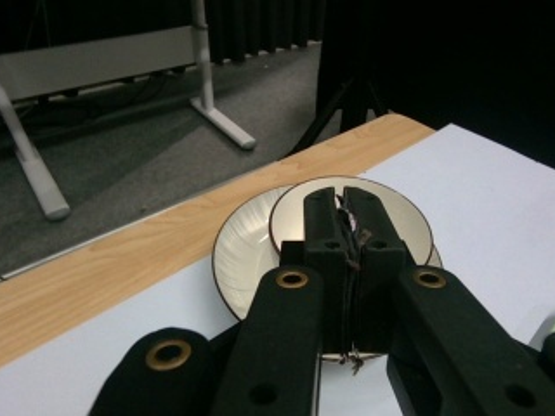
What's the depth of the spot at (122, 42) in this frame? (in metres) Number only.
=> 1.484
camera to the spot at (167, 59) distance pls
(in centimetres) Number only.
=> 163.1
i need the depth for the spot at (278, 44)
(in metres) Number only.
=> 2.466
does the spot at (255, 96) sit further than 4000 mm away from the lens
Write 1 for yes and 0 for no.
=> 0
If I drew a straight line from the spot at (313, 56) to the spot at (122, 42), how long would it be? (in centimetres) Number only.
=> 137.4
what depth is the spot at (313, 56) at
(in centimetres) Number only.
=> 250.8
